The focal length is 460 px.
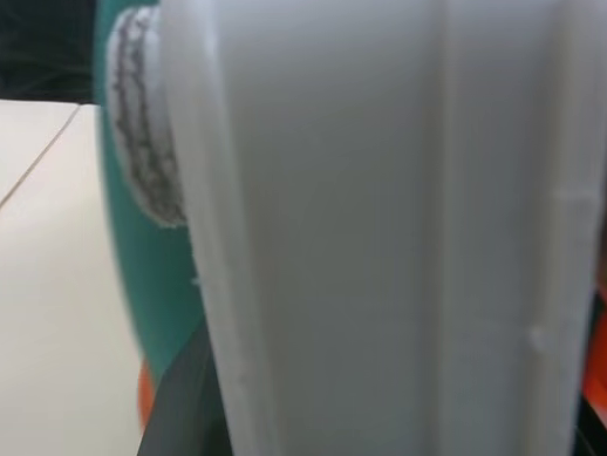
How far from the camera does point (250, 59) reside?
46 millimetres

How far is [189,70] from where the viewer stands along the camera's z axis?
4.6cm

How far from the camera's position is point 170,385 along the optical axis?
0.065 meters

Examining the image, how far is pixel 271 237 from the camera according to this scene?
0.169ft

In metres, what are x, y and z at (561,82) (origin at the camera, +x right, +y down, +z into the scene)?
(0.026, -0.015, 0.048)

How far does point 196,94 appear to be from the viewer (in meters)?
0.047

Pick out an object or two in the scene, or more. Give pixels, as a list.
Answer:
- white box [381, 250]

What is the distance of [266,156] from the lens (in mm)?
48

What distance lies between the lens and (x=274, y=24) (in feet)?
0.149

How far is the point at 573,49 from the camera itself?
4.7 centimetres
